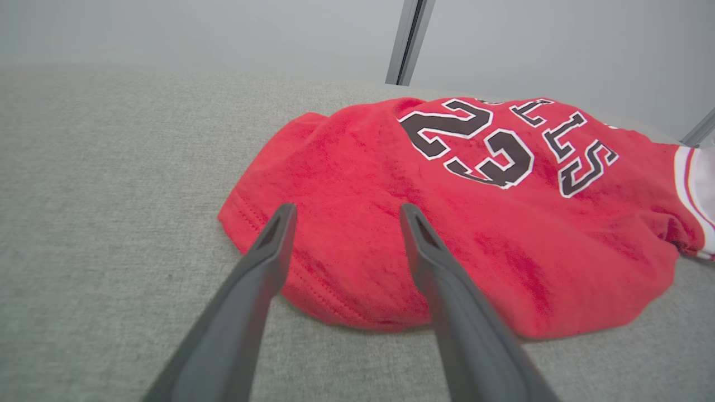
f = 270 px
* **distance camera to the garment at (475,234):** 14.7 cm
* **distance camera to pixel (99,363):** 10.1 cm
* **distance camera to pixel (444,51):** 65.0 cm
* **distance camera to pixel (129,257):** 13.3 cm
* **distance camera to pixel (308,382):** 10.9 cm
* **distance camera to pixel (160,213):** 15.4 cm
